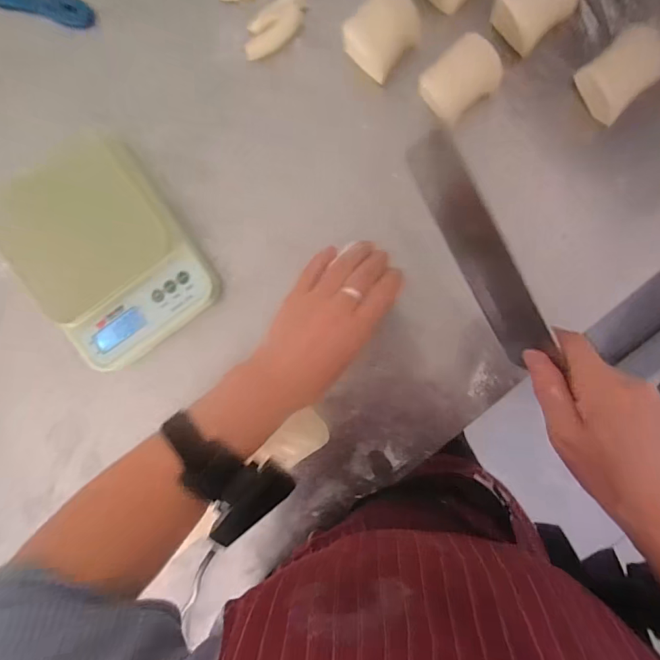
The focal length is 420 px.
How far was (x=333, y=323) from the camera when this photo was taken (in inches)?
12.66

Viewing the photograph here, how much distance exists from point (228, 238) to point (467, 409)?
0.295m

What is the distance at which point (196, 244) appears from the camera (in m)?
0.424

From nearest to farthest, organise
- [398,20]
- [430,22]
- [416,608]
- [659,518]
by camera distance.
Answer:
[416,608] → [659,518] → [398,20] → [430,22]

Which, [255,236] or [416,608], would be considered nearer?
[416,608]

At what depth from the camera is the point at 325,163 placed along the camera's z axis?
0.427 m

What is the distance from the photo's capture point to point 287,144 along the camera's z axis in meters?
0.422

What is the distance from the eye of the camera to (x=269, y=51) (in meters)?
0.401

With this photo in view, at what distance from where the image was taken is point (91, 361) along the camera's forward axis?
0.436 m

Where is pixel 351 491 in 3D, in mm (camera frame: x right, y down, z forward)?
(24, 167, 434)

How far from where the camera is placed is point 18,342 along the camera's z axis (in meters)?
0.472

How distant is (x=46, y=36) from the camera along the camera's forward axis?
1.434ft

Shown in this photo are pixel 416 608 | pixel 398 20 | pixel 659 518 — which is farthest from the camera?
pixel 398 20

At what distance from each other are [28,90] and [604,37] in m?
0.578

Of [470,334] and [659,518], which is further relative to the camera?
[470,334]

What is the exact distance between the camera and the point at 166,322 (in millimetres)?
413

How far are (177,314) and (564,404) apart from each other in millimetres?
339

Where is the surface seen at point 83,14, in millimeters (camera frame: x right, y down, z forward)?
(-241, -310, 427)

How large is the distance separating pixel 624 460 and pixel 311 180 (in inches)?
14.13

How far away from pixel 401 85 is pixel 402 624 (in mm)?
434

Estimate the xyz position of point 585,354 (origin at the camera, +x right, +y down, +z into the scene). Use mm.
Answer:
(174, 16, 271)

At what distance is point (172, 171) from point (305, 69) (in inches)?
6.47

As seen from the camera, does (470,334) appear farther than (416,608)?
Yes
